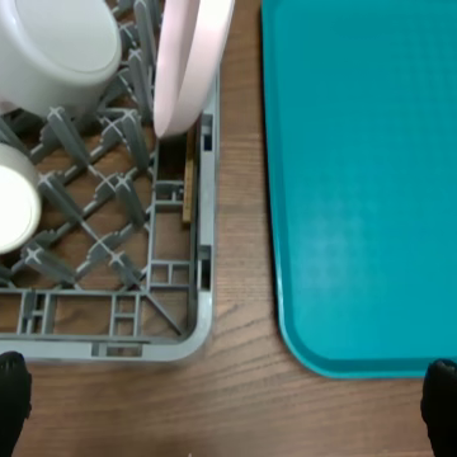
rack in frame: Yep
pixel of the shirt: Not visible
